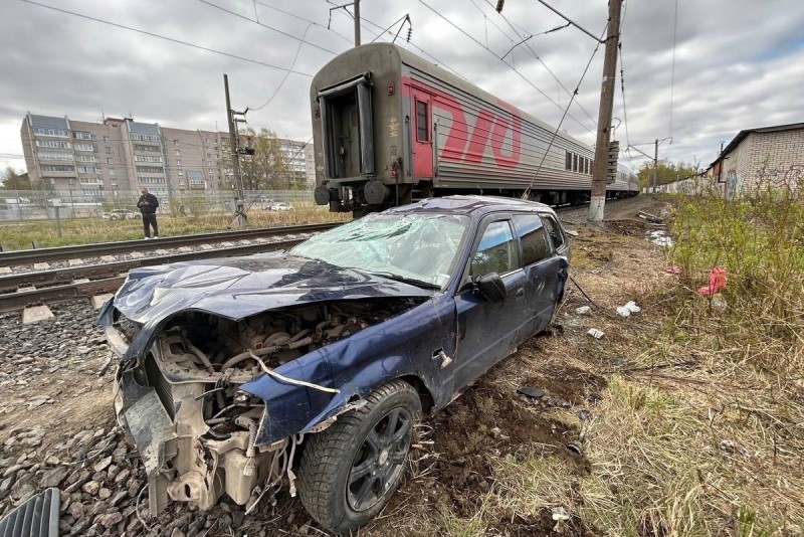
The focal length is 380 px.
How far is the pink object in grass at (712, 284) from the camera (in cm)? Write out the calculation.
Edges: (721, 267), (702, 296)
Real span ≈ 34.8 cm
Span in the image = √((721 - 702)² + (296 - 267)²) = 35 px
Depth = focal length × real span / span in the image = 380 × 34.8 / 35 = 377.8 cm
